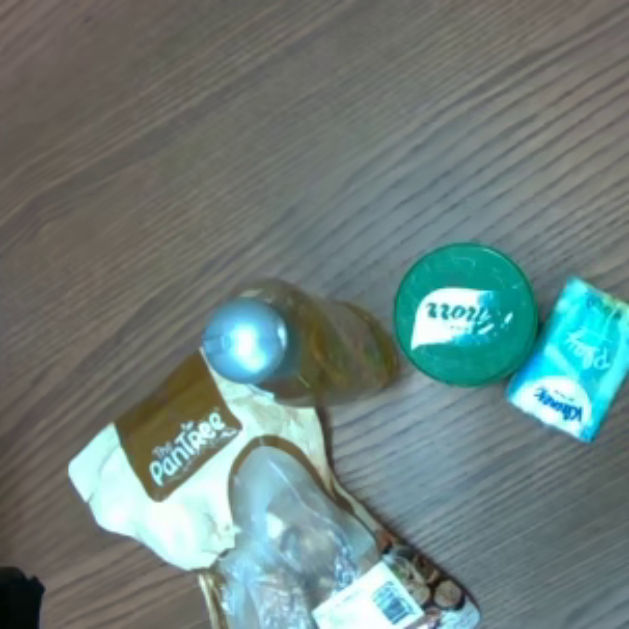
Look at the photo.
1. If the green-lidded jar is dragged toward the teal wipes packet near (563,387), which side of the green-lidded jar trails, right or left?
left
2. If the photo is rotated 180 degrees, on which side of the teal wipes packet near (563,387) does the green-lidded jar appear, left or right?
right
